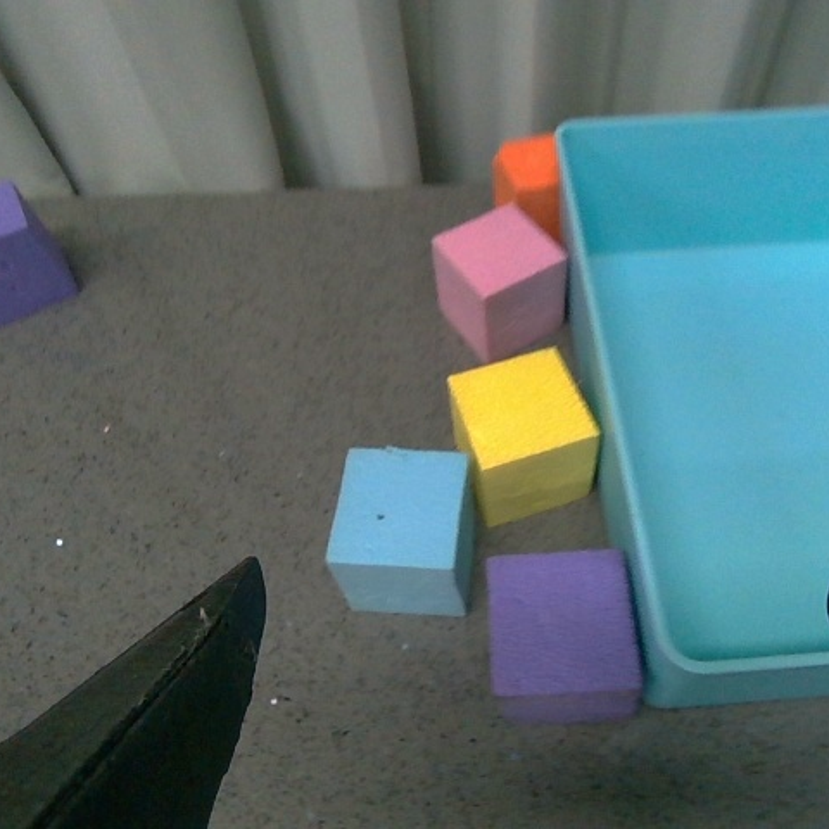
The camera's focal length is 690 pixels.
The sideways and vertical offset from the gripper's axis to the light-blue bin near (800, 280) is 20.9 centimetres to the right and 7.9 centimetres down.
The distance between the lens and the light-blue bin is 46.2 centimetres.
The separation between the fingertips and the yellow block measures 23.3 centimetres.
